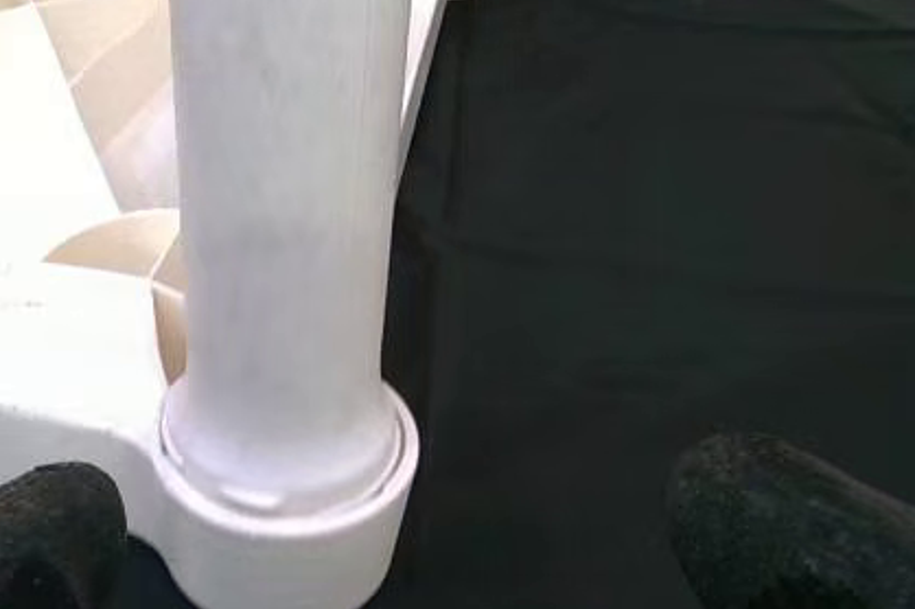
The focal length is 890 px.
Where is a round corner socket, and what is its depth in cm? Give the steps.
Position in the image: (263, 572)
Opposite edges: (164, 558), (408, 496)
Size in the image = √((408 − 164)² + (558 − 496)²) = 252 px
True size ≈ 5.6 cm
Depth = focal length × true size ÷ size in the image = 890 × 5.6 ÷ 252 = 19.8 cm
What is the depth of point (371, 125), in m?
0.141
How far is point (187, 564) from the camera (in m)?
0.192
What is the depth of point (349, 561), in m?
0.186
